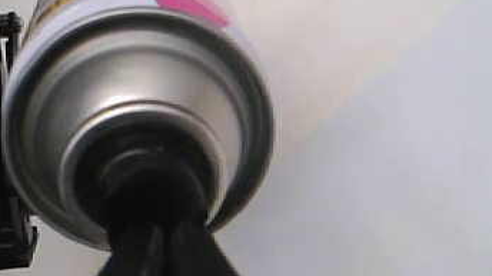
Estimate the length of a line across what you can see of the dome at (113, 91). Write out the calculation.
Physical span ≈ 5.2 cm
Edges: (3, 110), (258, 67)
Span in pixels = √((258 - 3)² + (110 - 67)²) = 259 px
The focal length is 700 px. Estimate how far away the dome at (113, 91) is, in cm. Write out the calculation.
Depth = focal length · physical span / span in pixels = 700 · 5.2 / 259 = 14.1 cm
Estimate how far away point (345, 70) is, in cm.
36.0
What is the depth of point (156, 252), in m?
0.10
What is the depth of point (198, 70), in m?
0.14
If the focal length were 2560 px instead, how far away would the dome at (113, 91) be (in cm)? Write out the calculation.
Depth = focal length · physical span / span in pixels = 2560 · 5.2 / 259 = 51.4 cm
